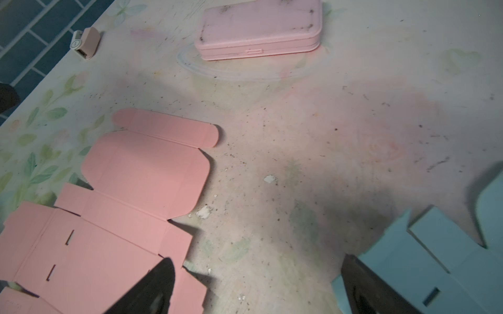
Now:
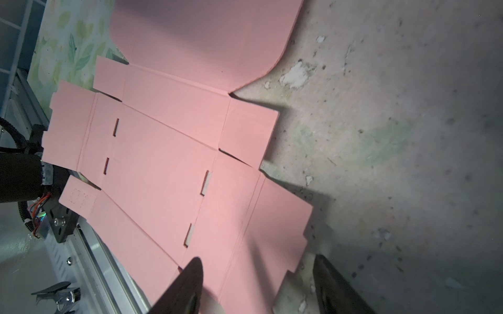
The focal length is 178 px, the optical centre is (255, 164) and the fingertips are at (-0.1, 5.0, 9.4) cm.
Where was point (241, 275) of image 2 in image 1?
out of view
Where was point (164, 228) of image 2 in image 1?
out of view
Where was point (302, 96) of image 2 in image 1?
[206, 223]
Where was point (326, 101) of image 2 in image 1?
[217, 226]
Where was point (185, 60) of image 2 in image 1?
[139, 194]
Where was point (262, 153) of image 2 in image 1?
[184, 255]
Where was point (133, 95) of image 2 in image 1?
[92, 213]
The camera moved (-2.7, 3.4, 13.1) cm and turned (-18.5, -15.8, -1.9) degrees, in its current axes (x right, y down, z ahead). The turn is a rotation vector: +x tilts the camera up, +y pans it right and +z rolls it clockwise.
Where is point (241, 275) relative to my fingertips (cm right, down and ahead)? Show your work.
In image 1: out of view, so can't triangulate
Depth by eye ~ 11.6 cm
Right of the camera ~ -0.9 cm
Down from the camera ~ 6.8 cm
From the fingertips = (right, down, depth) - fingertips = (-0.9, 6.8, 11.6) - (-0.1, 5.0, 9.4) = (-0.8, 1.8, 2.2) cm
Between the fingers? no
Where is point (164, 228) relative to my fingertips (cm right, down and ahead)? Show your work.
In image 1: out of view, so can't triangulate
Depth by eye ~ 15.6 cm
Right of the camera ~ -8.0 cm
Down from the camera ~ 5.3 cm
From the fingertips = (right, down, depth) - fingertips = (-8.0, 5.3, 15.6) - (-0.1, 5.0, 9.4) = (-7.9, 0.3, 6.2) cm
Between the fingers? no
